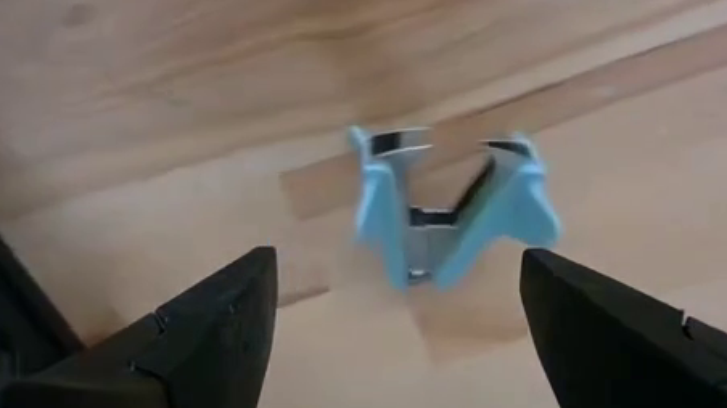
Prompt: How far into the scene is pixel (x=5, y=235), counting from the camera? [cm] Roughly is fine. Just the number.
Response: 15

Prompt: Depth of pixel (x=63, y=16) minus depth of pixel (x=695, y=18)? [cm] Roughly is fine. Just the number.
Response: -2

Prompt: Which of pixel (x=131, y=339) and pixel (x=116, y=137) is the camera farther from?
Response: pixel (x=116, y=137)

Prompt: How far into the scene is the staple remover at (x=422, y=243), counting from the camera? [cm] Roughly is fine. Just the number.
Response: 15

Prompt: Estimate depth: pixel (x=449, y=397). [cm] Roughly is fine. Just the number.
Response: 21

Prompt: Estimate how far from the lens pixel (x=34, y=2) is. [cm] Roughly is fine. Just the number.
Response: 12

